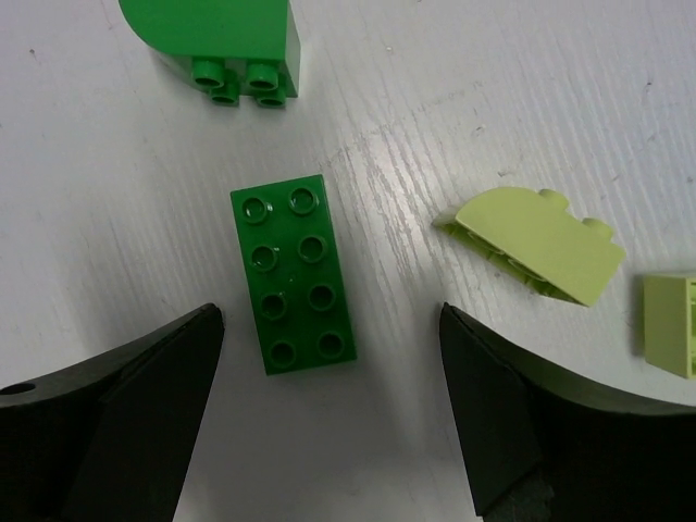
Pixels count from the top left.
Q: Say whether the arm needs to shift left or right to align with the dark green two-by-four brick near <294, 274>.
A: left
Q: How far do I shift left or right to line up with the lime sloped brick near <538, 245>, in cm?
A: right by 6.0
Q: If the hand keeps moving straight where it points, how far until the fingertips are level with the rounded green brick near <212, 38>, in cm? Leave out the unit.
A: 3.9
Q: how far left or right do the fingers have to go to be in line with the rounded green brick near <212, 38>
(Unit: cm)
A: left by 3.1
